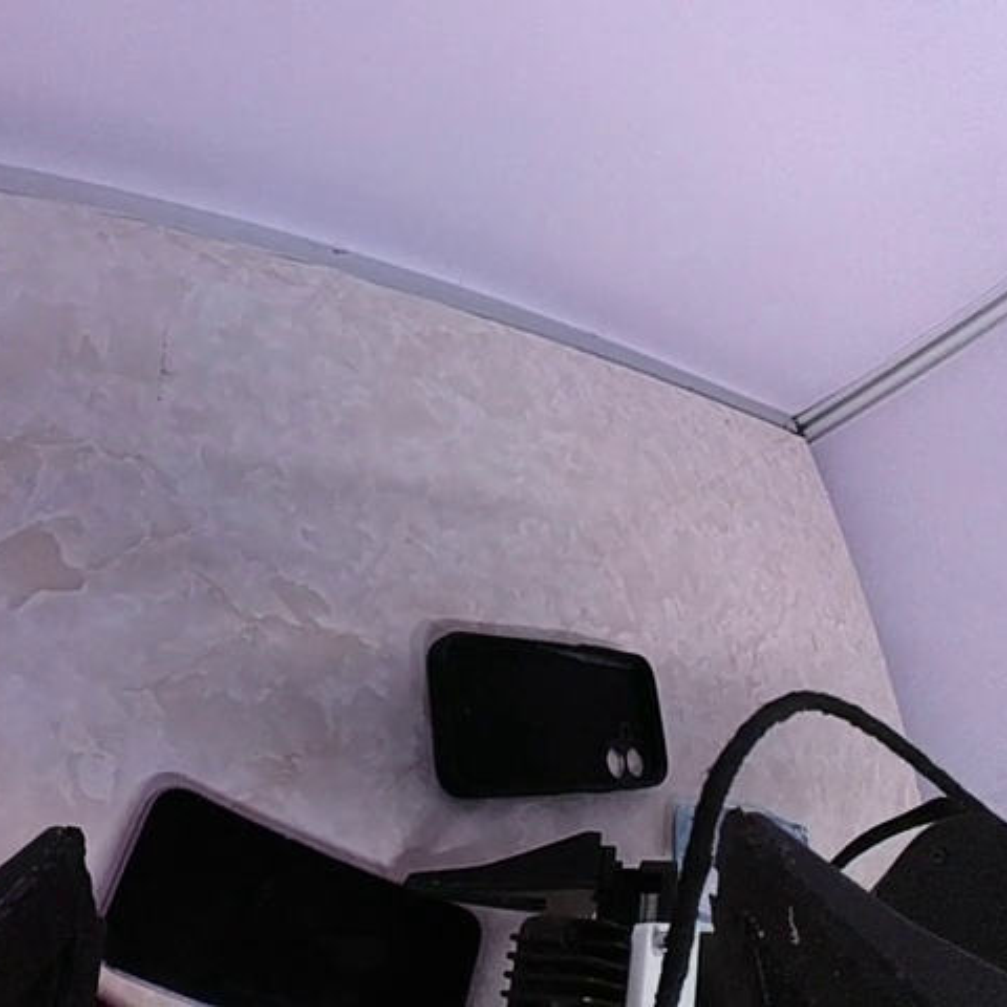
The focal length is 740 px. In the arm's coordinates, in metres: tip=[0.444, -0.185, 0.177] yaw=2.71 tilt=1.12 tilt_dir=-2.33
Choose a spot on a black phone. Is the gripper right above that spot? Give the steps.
Black phone: pixel (533, 718)
Where the gripper would land: (125, 887)
Gap right in the image ≈ 0.184 m
Gap up in the image ≈ 0.087 m
Image right, in the arm's axes = (cos(yaw), sin(yaw)) = (cos(2.71), sin(2.71)) = (-0.908, 0.418)
Image up, in the arm's axes = (-sin(yaw), cos(yaw)) = (-0.418, -0.908)
Move = gap right * image right + gap up * image up = 0.184 * (-0.908, 0.418) + 0.087 * (-0.418, -0.908) = (-0.203, -0.002) m
Target = tip + move = (0.444, -0.185) + (-0.203, -0.002) = (0.241, -0.187) m
Distance to move = sqrt((-0.203)^2 + (-0.002)^2) = 0.203 m
Lined up (within 0.02 m)? 0.203 >= 0.02, so no
